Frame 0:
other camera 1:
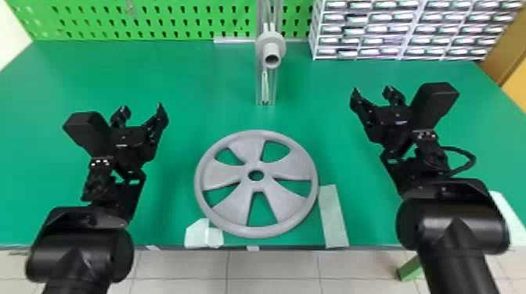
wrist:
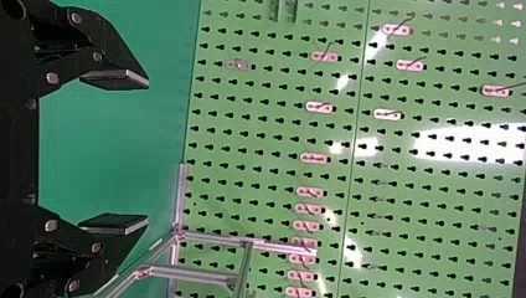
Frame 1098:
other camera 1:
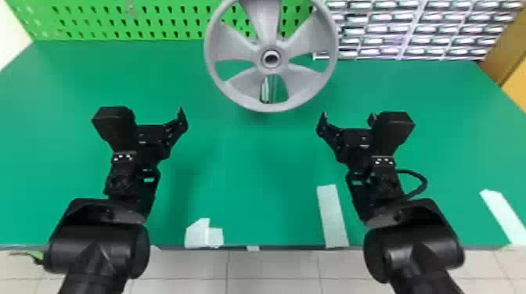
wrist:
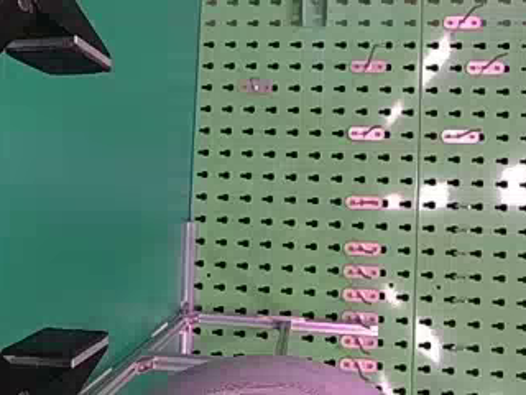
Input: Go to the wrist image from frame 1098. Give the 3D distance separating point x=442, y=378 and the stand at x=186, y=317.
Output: 558mm
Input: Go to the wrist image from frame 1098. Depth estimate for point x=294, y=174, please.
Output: 805mm
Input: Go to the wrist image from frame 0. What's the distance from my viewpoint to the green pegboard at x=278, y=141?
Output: 790mm
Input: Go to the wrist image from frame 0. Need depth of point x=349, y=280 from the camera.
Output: 790mm
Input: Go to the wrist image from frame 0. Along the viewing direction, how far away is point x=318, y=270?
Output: 789mm
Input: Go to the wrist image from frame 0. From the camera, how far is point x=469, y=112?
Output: 770mm
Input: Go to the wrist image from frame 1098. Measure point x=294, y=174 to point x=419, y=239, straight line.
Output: 304mm
